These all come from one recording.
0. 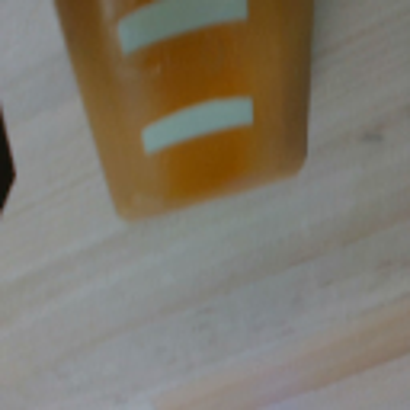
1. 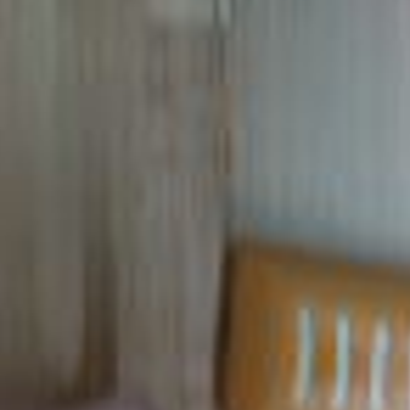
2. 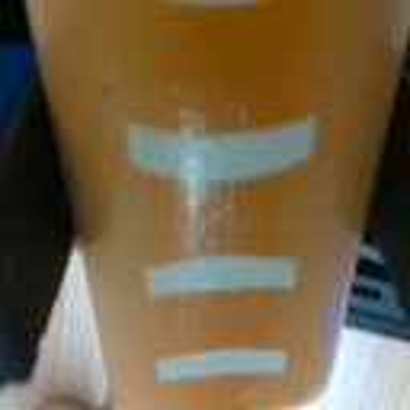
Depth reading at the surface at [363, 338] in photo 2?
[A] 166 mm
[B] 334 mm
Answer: B
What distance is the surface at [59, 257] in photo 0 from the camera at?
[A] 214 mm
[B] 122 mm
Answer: B
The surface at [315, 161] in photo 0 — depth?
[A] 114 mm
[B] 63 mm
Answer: A
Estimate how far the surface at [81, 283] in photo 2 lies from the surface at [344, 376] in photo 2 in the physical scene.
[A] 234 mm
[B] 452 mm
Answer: A
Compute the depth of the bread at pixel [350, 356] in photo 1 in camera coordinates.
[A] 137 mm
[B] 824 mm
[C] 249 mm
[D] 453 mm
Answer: C
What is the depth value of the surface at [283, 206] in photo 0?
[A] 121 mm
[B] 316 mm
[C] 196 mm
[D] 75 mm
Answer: A
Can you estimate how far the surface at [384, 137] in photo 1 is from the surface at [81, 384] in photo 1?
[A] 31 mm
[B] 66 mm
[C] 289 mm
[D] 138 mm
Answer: D
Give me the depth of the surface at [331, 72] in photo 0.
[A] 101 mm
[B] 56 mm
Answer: A
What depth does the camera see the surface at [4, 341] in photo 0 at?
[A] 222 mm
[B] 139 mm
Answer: B
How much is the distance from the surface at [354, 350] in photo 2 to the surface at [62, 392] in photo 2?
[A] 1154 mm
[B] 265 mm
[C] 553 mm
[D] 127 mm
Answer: B
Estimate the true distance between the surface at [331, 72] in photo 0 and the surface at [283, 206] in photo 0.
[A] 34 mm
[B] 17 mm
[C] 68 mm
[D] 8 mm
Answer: A
